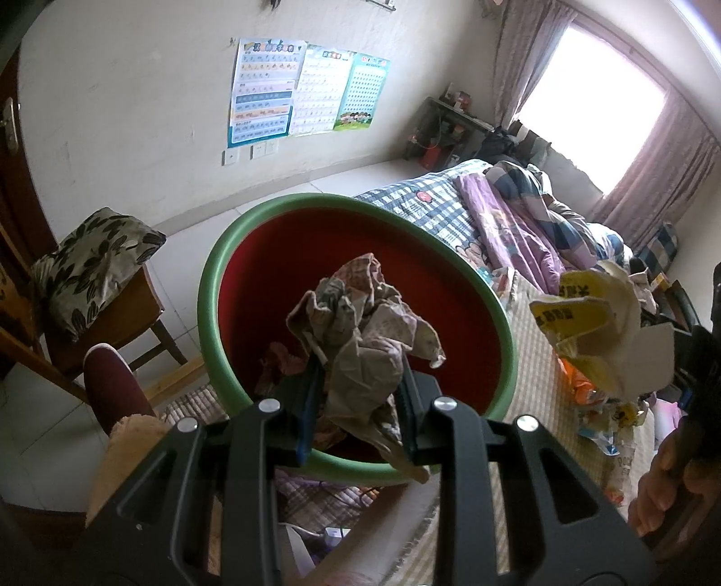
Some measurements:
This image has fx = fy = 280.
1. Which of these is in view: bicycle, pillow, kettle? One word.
Pillow
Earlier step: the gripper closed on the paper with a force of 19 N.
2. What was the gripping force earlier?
The gripping force was 19 N.
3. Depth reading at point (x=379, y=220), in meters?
0.28 metres
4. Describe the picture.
A gripper holds crumpled paper over a round container with a green rim and red inside, in a bedroom with a messy bed, a wooden chair and a bright window.
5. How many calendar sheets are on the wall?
Three sheets
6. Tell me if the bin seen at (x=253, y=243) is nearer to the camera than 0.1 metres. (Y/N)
N
